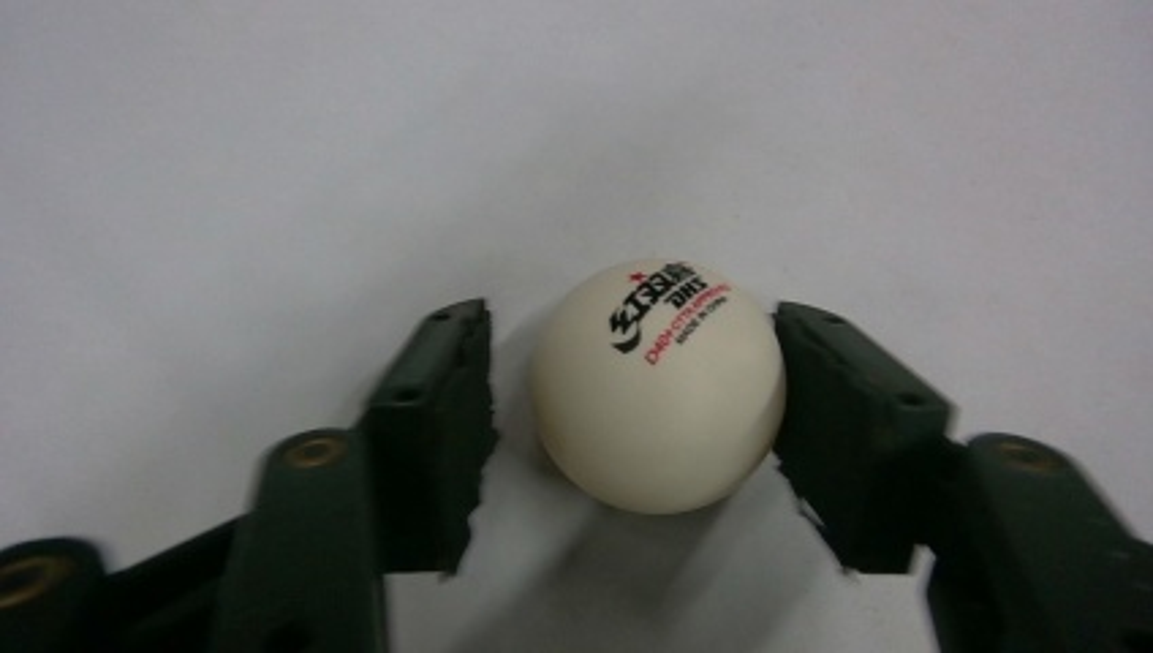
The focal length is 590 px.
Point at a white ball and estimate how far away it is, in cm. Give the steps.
Position in the image: (659, 368)
Opposite edges: (633, 262), (683, 510)
Size in pixels = √((683 − 633)² + (510 − 262)²) = 253 px
Physical size ≈ 3.3 cm
Distance from the camera = focal length × physical size ÷ size in pixels = 590 × 3.3 ÷ 253 = 7.7 cm
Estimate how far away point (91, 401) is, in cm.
11.3
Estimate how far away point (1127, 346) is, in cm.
12.0
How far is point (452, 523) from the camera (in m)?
0.08
